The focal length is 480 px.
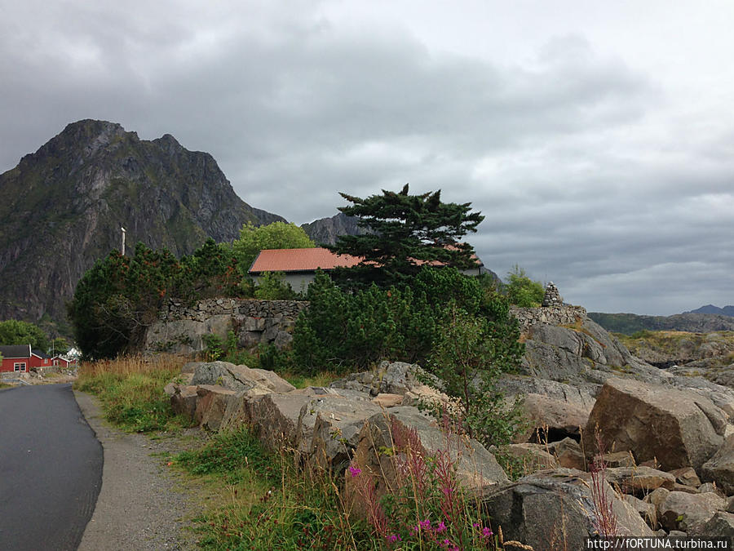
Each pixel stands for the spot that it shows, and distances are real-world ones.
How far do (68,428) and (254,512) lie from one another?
9.26 metres

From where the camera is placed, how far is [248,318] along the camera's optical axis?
30.2 meters

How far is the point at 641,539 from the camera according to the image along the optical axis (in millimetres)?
3125

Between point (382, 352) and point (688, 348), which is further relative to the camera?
point (688, 348)

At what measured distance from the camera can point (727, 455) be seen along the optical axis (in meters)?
6.27

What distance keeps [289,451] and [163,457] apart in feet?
10.8

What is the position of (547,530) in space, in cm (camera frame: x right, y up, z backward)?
(126, -178, -338)

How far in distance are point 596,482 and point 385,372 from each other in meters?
14.7

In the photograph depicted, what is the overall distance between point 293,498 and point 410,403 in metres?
3.99

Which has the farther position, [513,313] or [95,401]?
[513,313]

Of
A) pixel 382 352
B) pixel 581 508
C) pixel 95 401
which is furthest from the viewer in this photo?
pixel 382 352

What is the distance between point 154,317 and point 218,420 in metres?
20.1

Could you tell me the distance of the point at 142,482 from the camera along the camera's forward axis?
23.9 ft

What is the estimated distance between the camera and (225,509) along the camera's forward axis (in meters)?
5.52

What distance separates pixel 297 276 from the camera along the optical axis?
4769cm

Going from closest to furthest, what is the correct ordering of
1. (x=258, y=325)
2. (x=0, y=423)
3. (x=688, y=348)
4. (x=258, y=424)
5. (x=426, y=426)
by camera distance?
(x=426, y=426) < (x=258, y=424) < (x=0, y=423) < (x=258, y=325) < (x=688, y=348)

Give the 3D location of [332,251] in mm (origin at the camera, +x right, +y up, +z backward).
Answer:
(-2151, 1468, -29969)

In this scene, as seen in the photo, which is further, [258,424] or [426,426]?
[258,424]

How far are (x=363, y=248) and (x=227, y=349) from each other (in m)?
9.95

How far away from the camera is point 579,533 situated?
3180 mm

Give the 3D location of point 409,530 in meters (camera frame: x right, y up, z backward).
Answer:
(0.32, -1.91, -3.62)

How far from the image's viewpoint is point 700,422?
23.3 ft

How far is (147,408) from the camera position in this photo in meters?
13.3
